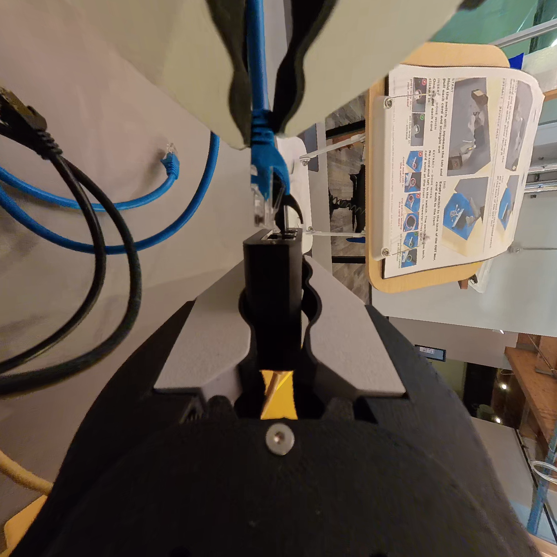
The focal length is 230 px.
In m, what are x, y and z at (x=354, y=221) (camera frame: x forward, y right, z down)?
(1.946, 0.637, -0.475)

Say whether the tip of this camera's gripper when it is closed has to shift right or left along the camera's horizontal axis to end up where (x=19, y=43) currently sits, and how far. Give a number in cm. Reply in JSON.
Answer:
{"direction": "left", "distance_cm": 16.4}

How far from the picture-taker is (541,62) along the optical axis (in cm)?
105.0

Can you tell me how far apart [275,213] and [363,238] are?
2.20 m

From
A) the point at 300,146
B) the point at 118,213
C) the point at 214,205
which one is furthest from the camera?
the point at 300,146

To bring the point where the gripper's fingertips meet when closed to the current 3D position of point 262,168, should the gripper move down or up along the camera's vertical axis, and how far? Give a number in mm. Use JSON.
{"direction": "up", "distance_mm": 22}

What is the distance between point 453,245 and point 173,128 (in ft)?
1.45

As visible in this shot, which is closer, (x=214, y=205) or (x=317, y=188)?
(x=214, y=205)

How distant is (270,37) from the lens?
37.3 cm

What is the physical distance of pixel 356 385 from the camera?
0.06 m

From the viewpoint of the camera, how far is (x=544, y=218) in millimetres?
3260

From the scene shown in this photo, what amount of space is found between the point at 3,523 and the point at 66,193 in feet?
0.73

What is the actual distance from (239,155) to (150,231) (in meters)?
0.18

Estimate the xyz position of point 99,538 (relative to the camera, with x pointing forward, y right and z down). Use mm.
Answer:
(37, -29, 42)

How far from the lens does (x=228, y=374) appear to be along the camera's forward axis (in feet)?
0.22

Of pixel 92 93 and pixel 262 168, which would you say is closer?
pixel 262 168

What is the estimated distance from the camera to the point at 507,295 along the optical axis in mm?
3691

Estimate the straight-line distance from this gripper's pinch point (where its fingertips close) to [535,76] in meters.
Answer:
1.75

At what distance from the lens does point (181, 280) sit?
257 millimetres

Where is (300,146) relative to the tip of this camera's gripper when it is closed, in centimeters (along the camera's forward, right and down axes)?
(31.9, 4.4, -25.2)

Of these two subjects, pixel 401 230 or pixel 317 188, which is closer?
pixel 401 230

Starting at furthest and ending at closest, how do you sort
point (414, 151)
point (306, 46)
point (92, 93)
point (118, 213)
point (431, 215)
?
point (431, 215) > point (414, 151) > point (92, 93) > point (118, 213) > point (306, 46)

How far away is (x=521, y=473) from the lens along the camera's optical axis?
15.514 feet

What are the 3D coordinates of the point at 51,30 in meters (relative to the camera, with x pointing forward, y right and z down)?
(0.160, -0.156, -0.170)

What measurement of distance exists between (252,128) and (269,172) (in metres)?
0.01

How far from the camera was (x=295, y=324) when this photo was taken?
0.290ft
